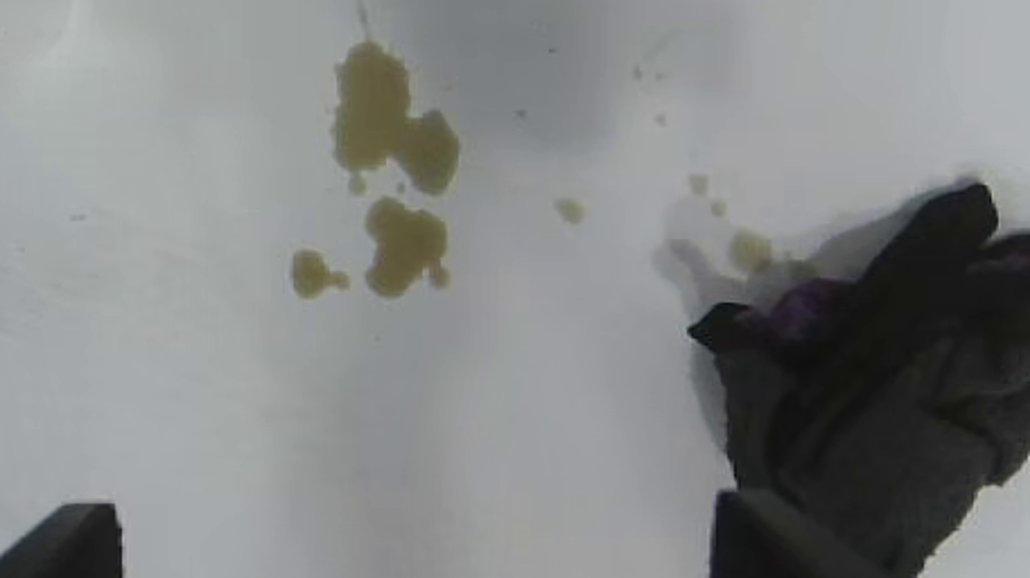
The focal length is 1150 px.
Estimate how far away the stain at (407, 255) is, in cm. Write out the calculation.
True size ≈ 2.5 cm
Edge pixels: (407, 208), (407, 290)
Apparent size = 290 - 208 = 82 px
Depth = focal length · true size / apparent size = 1150 · 2.5 / 82 = 35.1 cm
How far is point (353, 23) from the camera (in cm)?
35.5
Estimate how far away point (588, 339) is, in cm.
33.8
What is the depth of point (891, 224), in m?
0.296
